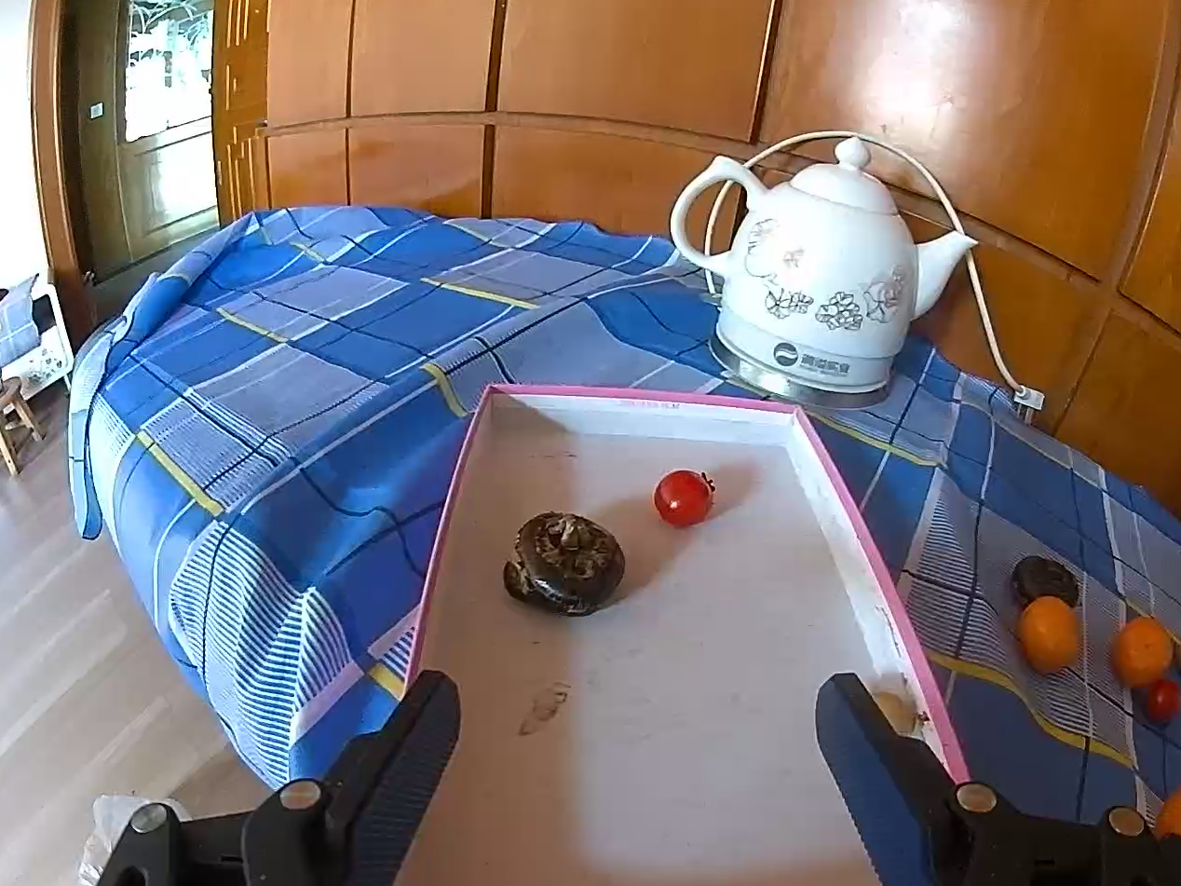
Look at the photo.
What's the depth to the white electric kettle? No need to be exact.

346 millimeters

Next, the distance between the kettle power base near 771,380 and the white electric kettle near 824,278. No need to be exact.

88 millimeters

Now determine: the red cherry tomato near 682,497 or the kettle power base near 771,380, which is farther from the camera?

the kettle power base

